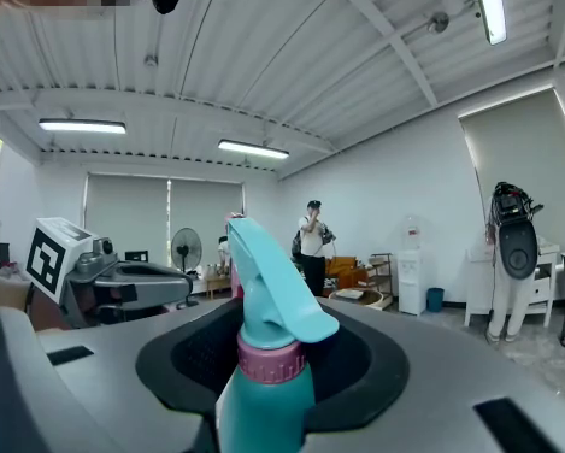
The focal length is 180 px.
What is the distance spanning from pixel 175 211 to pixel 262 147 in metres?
2.214

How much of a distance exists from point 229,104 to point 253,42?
88.9 centimetres

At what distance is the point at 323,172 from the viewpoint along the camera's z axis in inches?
137.73

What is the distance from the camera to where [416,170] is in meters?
2.140

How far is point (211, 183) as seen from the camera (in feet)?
12.209

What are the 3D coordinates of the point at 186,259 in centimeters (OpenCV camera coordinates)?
(-162.8, 58.6, 288.2)

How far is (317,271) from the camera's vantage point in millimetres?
2344

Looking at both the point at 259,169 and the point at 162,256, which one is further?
the point at 259,169

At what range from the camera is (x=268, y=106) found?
1997 mm

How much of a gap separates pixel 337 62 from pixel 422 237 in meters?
2.389

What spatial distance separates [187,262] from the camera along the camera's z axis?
289.9 cm

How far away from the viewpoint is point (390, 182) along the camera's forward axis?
96.91 inches

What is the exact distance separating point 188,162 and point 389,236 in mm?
3932

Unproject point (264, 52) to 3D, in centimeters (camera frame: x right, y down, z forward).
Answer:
(-16.0, -152.9, 118.8)

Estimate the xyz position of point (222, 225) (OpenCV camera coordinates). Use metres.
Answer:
(-1.312, 0.000, 3.860)

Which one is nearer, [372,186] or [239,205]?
[372,186]

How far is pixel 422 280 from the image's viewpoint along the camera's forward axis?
1981mm

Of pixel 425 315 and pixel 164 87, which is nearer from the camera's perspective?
pixel 164 87

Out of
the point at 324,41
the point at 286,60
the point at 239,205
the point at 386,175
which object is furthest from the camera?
the point at 239,205

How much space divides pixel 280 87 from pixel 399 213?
2332 mm

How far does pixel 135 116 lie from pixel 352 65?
8.641 feet

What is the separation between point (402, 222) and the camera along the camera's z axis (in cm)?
236.3

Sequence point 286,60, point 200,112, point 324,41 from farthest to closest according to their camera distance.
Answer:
1. point 200,112
2. point 286,60
3. point 324,41
